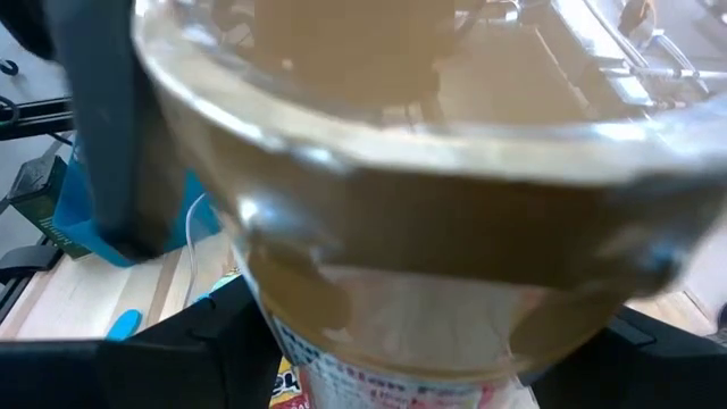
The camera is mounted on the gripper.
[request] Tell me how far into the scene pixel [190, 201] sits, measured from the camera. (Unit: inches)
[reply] 13
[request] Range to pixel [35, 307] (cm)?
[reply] 32
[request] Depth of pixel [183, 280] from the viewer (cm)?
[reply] 32
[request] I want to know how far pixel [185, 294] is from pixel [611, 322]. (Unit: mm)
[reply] 316
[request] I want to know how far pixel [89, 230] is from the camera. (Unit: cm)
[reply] 30
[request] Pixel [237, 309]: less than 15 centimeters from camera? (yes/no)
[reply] yes
